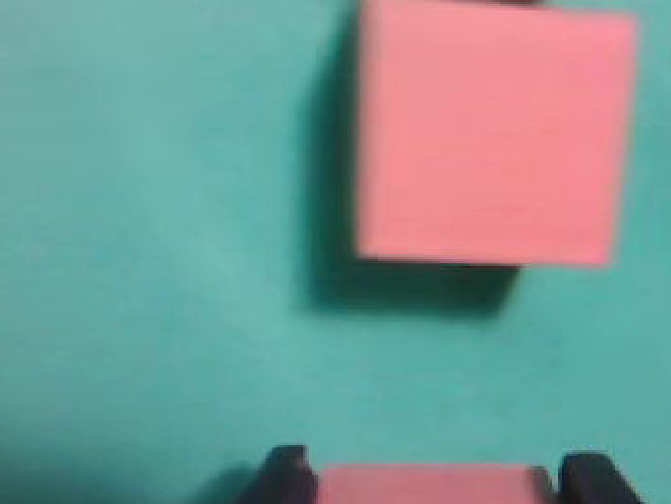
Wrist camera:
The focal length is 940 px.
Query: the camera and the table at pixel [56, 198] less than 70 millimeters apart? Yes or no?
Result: no
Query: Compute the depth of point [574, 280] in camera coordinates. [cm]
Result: 14.7 centimeters
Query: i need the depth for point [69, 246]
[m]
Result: 0.142 meters
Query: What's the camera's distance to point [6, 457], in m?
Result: 0.152 meters
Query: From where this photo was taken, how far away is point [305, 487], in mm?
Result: 104 millimeters
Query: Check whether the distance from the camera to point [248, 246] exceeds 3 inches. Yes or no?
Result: yes
